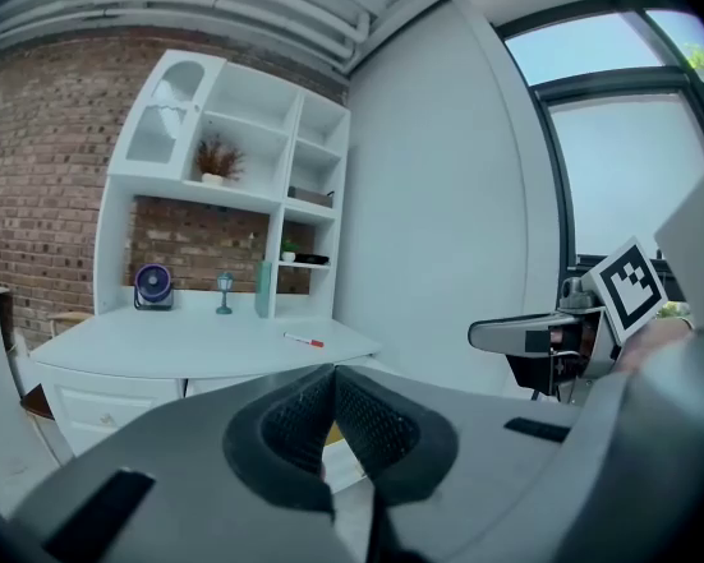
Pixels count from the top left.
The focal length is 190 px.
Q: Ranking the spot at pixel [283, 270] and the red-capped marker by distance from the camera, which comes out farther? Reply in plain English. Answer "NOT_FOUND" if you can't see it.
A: Looks like the spot at pixel [283, 270].
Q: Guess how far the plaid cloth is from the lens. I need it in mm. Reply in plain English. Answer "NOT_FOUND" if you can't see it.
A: NOT_FOUND
